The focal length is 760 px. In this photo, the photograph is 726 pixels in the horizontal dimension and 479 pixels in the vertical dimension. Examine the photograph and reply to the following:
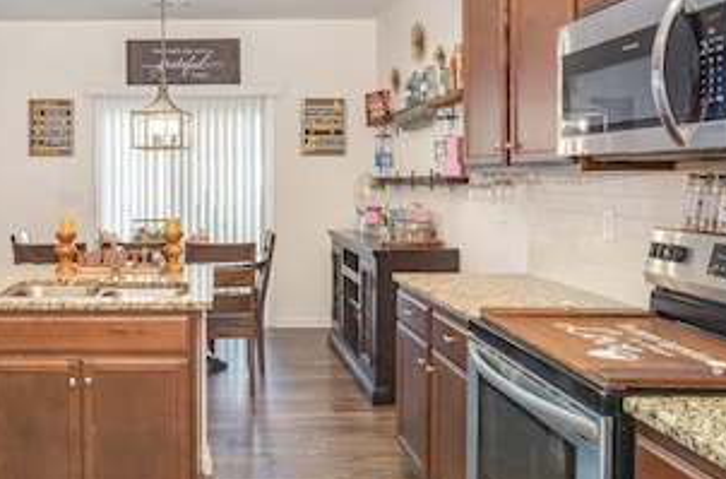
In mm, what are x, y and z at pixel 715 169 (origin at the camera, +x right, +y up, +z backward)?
(949, 201, -2316)

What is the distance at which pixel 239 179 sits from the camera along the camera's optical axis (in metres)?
6.27

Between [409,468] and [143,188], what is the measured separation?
3676 millimetres

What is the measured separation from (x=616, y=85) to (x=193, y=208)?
4.66 meters

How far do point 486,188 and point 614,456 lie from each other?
253 cm

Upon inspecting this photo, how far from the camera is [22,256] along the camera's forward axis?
3.78 metres

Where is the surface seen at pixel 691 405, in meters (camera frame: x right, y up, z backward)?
(0.58, -0.29, -1.53)

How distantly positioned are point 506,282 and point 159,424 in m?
1.47

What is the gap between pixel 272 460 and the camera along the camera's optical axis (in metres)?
3.44

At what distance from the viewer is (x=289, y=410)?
417 cm

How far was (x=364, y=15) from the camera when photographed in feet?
20.4

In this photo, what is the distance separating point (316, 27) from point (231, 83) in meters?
0.85

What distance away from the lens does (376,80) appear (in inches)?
249

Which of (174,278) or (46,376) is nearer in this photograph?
(46,376)

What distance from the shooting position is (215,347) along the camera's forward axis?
5535 mm

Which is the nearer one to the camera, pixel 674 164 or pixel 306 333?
pixel 674 164

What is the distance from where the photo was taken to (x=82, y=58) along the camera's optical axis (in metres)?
5.91

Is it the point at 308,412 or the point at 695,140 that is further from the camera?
the point at 308,412

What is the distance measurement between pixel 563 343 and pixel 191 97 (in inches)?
188

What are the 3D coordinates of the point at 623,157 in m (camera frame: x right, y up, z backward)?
(0.68, 0.23, -2.20)

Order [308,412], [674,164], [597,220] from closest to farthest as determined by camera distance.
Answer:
1. [674,164]
2. [597,220]
3. [308,412]

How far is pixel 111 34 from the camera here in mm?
5940

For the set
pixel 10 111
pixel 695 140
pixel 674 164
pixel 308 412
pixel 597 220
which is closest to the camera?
pixel 695 140
